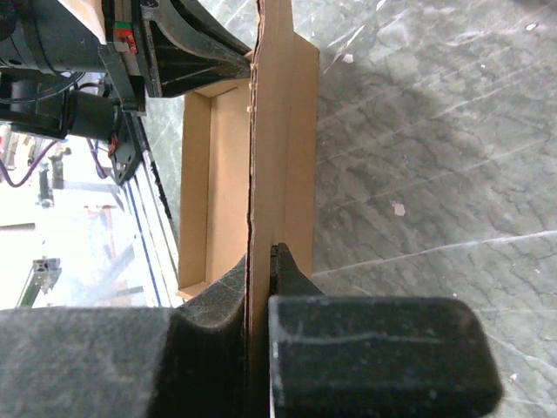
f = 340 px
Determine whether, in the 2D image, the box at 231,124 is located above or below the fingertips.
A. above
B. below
A
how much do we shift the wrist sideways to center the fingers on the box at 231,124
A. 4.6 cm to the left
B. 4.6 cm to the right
A
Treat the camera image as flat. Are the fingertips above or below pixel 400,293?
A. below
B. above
B
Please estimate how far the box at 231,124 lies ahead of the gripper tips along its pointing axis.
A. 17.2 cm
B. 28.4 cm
A
